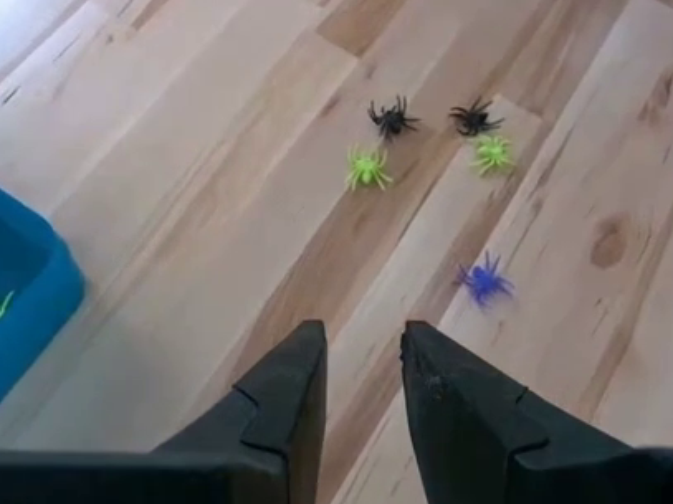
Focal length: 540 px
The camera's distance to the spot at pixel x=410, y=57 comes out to 366 millimetres.
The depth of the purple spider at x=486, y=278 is 320 millimetres.
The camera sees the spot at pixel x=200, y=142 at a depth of 333 millimetres.
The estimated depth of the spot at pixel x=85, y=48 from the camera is 348 millimetres.
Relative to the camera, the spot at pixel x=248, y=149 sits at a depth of 334 millimetres.
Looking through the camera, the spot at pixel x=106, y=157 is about 325 millimetres away.
